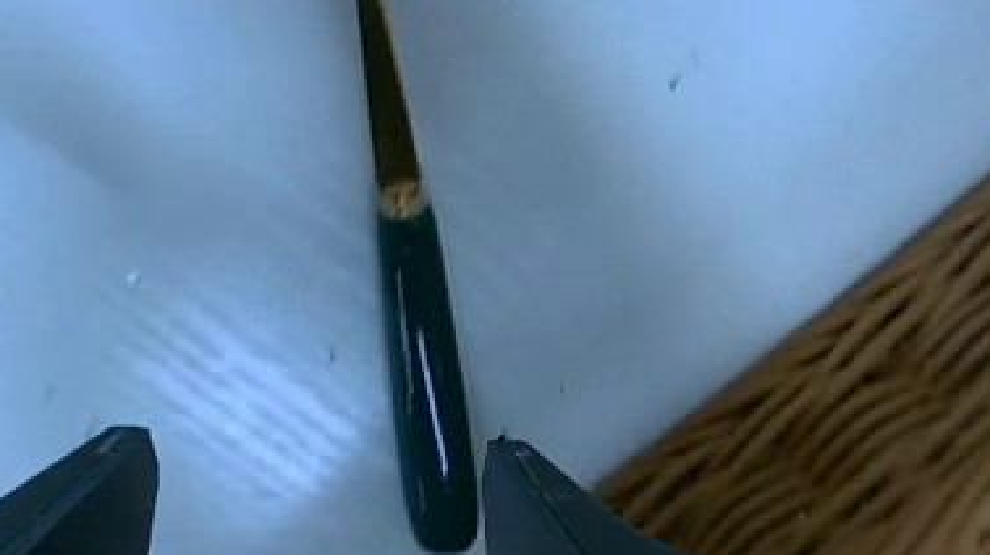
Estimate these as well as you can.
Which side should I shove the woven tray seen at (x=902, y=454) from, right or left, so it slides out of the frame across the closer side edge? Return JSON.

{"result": "left"}

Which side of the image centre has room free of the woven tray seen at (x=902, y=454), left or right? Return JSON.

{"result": "left"}

